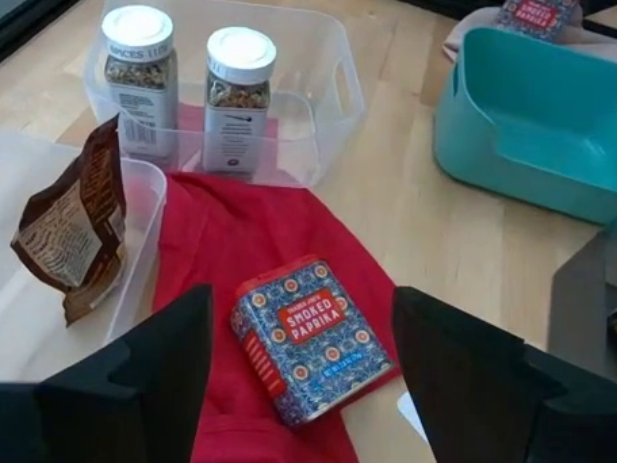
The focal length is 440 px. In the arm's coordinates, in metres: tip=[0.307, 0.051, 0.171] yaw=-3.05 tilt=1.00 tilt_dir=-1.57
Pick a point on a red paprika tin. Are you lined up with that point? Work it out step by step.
Red paprika tin: at (315, 340)
Spot straight below the gripper: (235, 431)
Offset right in the picture ≈ 0.042 m
Offset up in the picture ≈ 0.046 m
Picture right, in the arm's axes = (cos(yaw), sin(yaw)) = (cos(-3.05), sin(-3.05)) = (-0.996, -0.091)
Picture up, in the arm's axes = (-sin(yaw), cos(yaw)) = (0.091, -0.996)
Move = offset right * picture right + offset up * picture up = 0.042 * (-0.996, -0.091) + 0.046 * (0.091, -0.996) = (-0.038, -0.050) m
Goal = tip + move = (0.307, 0.051) + (-0.038, -0.050) = (0.269, 0.001) m
Length of the move = sqrt((-0.038)^2 + (-0.050)^2) = 0.063 m
Lined up (within 0.02 m)? 0.063 >= 0.02, so no
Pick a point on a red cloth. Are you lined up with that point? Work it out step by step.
Red cloth: at (219, 238)
Spot straight below the gripper: (235, 431)
Offset right in the picture ≈ -0.012 m
Offset up in the picture ≈ 0.122 m
Picture right, in the arm's axes = (cos(yaw), sin(yaw)) = (cos(-3.05), sin(-3.05)) = (-0.996, -0.091)
Picture up, in the arm's axes = (-sin(yaw), cos(yaw)) = (0.091, -0.996)
Move = offset right * picture right + offset up * picture up = -0.012 * (-0.996, -0.091) + 0.122 * (0.091, -0.996) = (0.023, -0.120) m
Goal = tip + move = (0.307, 0.051) + (0.023, -0.120) = (0.330, -0.069) m
Length of the move = sqrt(0.023^2 + (-0.120)^2) = 0.122 m
Lined up (within 0.02 m)? 0.122 >= 0.02, so no
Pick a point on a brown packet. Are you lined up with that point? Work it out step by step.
Brown packet: at (72, 232)
Spot straight below the gripper: (235, 431)
Offset right in the picture ≈ -0.091 m
Offset up in the picture ≈ 0.087 m
Picture right, in the arm's axes = (cos(yaw), sin(yaw)) = (cos(-3.05), sin(-3.05)) = (-0.996, -0.091)
Picture up, in the arm's axes = (-sin(yaw), cos(yaw)) = (0.091, -0.996)
Move = offset right * picture right + offset up * picture up = -0.091 * (-0.996, -0.091) + 0.087 * (0.091, -0.996) = (0.099, -0.078) m
Goal = tip + move = (0.307, 0.051) + (0.099, -0.078) = (0.406, -0.027) m
Length of the move = sqrt(0.099^2 + (-0.078)^2) = 0.126 m
Lined up (within 0.02 m)? 0.126 >= 0.02, so no
